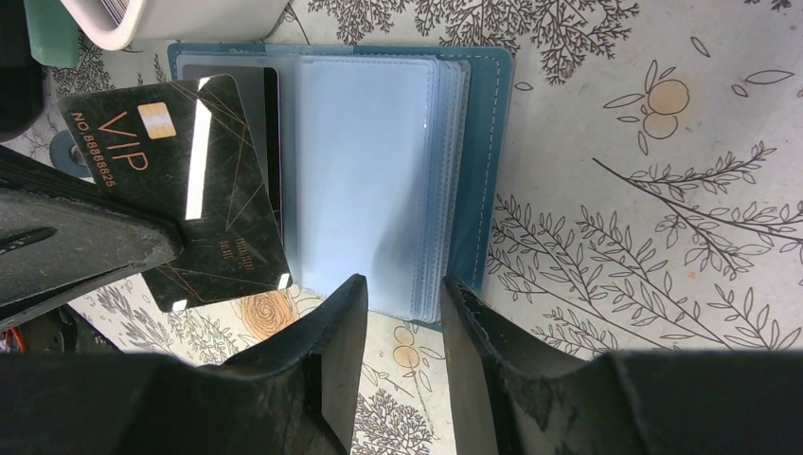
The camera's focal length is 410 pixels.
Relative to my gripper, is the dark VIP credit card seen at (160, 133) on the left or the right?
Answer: Left.
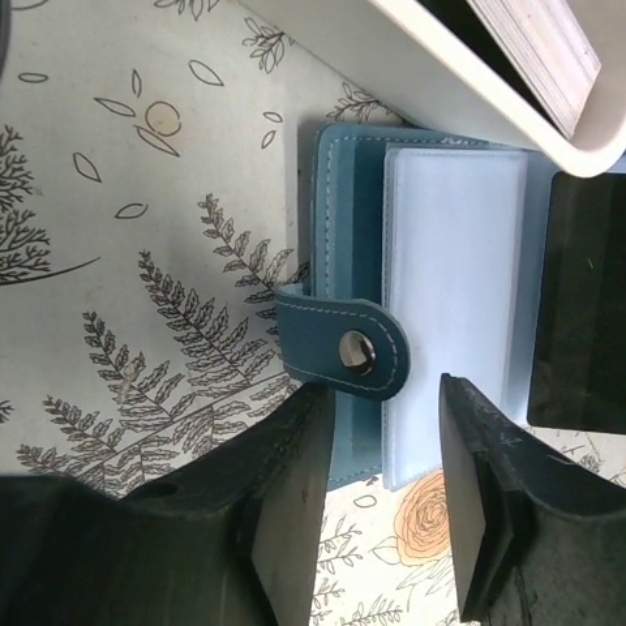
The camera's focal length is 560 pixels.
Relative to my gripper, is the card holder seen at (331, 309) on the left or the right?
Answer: Left.
